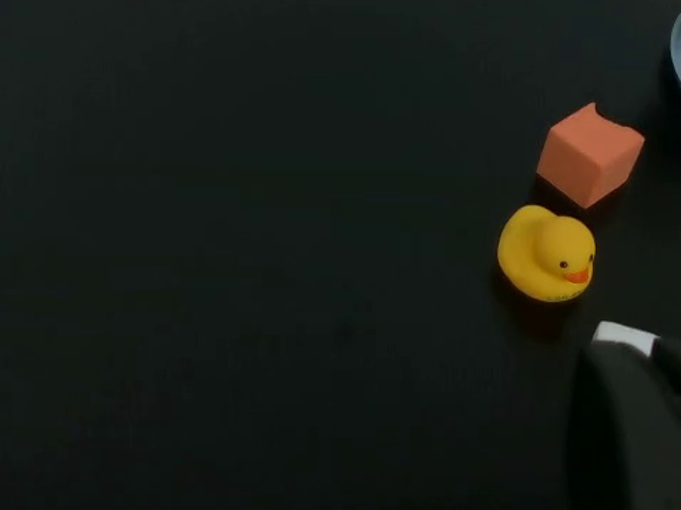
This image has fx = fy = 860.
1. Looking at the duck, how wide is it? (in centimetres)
4.9 cm
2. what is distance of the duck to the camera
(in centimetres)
44.2 cm
